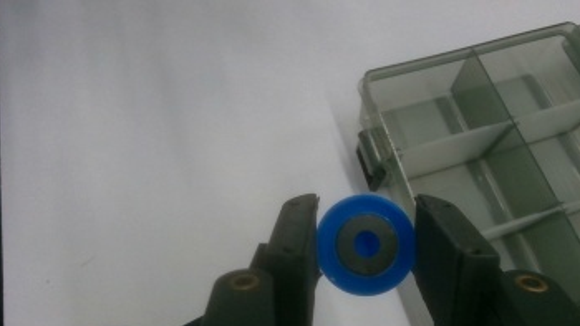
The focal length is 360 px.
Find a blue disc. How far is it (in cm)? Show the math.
Position in the image: (365, 209)
Opposite edges: (366, 196), (366, 295)
Apparent size = 295 - 196 = 99 px
Actual size ~ 2.4 cm
Depth = focal length * actual size / apparent size = 360 * 2.4 / 99 = 8.7 cm
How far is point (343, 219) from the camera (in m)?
0.09
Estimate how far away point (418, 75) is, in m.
0.20
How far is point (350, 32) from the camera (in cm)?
24.8
